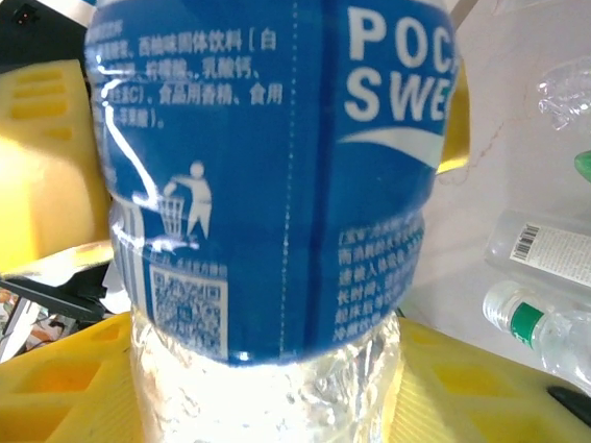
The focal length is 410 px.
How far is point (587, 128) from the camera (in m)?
0.345
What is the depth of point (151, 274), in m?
0.065
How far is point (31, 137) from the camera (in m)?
0.071
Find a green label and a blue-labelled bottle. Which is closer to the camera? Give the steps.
Green label: at (526, 317), depth ≈ 30.4 cm
Blue-labelled bottle: at (274, 80), depth ≈ 5.5 cm
Depths: 5.5 < 30.4
Answer: blue-labelled bottle
